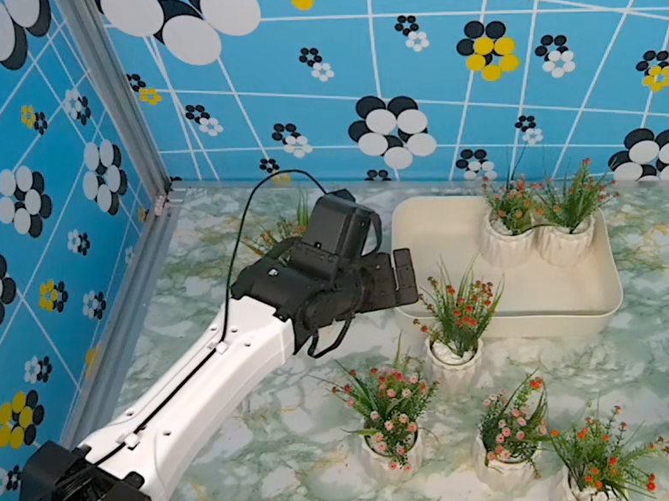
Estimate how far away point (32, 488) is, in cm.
42.2
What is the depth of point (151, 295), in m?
1.082
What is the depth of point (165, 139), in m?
1.185
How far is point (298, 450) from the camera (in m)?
0.906
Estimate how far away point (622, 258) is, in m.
1.119
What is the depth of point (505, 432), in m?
0.771
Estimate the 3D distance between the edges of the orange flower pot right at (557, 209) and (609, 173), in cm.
10.6
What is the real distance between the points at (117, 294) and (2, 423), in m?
0.334
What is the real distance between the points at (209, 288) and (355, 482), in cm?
42.6
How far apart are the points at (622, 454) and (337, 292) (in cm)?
41.8
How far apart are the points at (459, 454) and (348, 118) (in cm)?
62.0
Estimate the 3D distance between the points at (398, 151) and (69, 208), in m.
0.564
